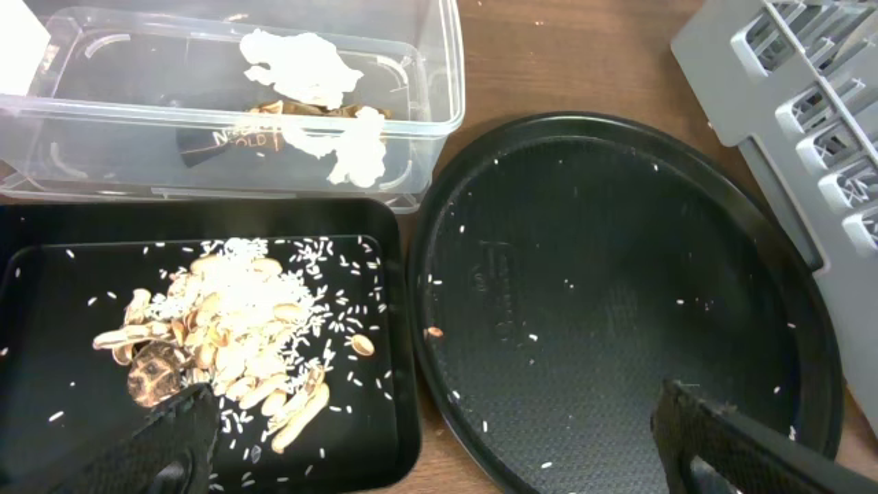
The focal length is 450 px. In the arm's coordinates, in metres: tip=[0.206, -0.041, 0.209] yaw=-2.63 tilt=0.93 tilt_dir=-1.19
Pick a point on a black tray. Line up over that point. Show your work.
Black tray: pixel (598, 249)
Spot straight below the gripper: (376, 446)
Error right in the image ~ 0.180 m
Error up in the image ~ 0.161 m
Image right, in the arm's axes = (cos(yaw), sin(yaw)) = (cos(-2.63), sin(-2.63)) = (-0.872, -0.490)
Image up, in the arm's axes = (-sin(yaw), cos(yaw)) = (0.490, -0.872)
Move = error right * image right + error up * image up = 0.180 * (-0.872, -0.490) + 0.161 * (0.490, -0.872) = (-0.078, -0.229) m
Target = tip + move = (0.206, -0.041) + (-0.078, -0.229) = (0.128, -0.270) m
Length of the move = sqrt((-0.078)**2 + (-0.229)**2) = 0.242 m
Lined up before the move (within 0.02 m)? 0.242 >= 0.02, so no
